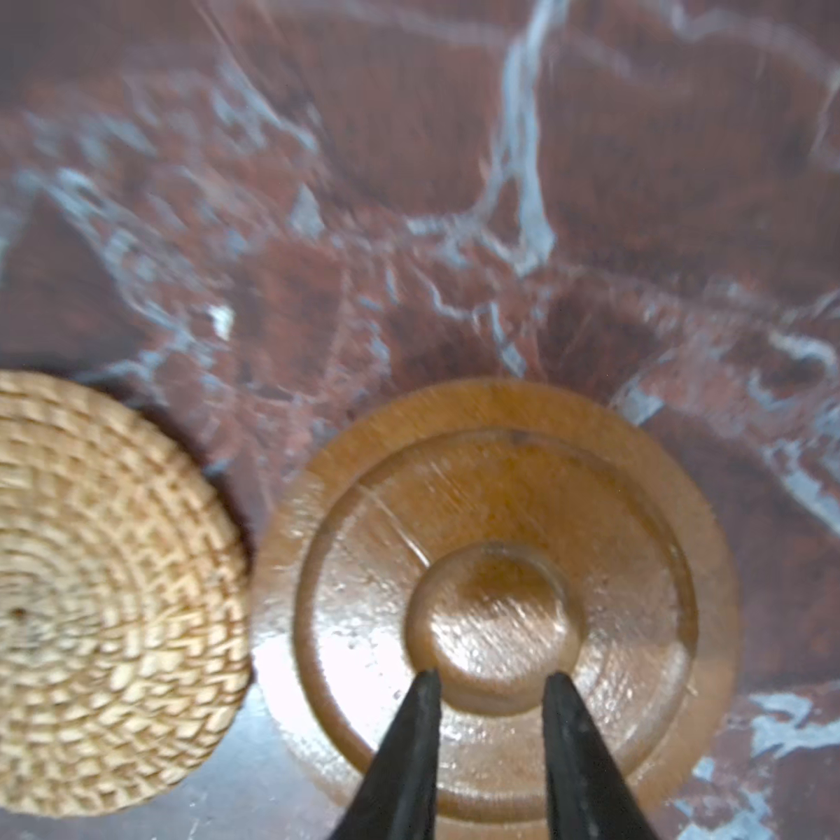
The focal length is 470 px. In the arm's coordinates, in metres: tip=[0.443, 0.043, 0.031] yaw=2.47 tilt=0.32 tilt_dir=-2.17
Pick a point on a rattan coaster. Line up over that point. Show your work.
Rattan coaster: pixel (38, 564)
Where the gripper would land: (481, 650)
Error right in the picture ≈ -0.105 m
Error up in the picture ≈ 0.018 m
Picture right, in the arm's axes = (cos(yaw), sin(yaw)) = (cos(2.47), sin(2.47)) = (-0.783, 0.622)
Picture up, in the arm's axes = (-sin(yaw), cos(yaw)) = (-0.622, -0.783)
Move = error right × picture right + error up × picture up = -0.105 × (-0.783, 0.622) + 0.018 × (-0.622, -0.783) = (0.071, -0.079) m
New position = tip + move = (0.443, 0.043) + (0.071, -0.079) = (0.514, -0.036) m
Distance to move = √(0.071² + (-0.079)²) = 0.106 m
Already lined up (within 0.02 m)? 0.106 ≥ 0.02, so no
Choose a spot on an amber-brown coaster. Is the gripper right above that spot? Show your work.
Amber-brown coaster: pixel (491, 540)
Where the gripper would land: (481, 650)
Error right in the picture ≈ 0.002 m
Error up in the picture ≈ 0.025 m
Picture right, in the arm's axes = (cos(yaw), sin(yaw)) = (cos(2.47), sin(2.47)) = (-0.783, 0.622)
Picture up, in the arm's axes = (-sin(yaw), cos(yaw)) = (-0.622, -0.783)
Move = error right × picture right + error up × picture up = 0.002 × (-0.783, 0.622) + 0.025 × (-0.622, -0.783) = (-0.017, -0.018) m
New position = tip + move = (0.443, 0.043) + (-0.017, -0.018) = (0.426, 0.025) m
Distance to move = √((-0.017)² + (-0.018)²) = 0.025 m
Lined up (within 0.02 m)? 0.025 ≥ 0.02, so no
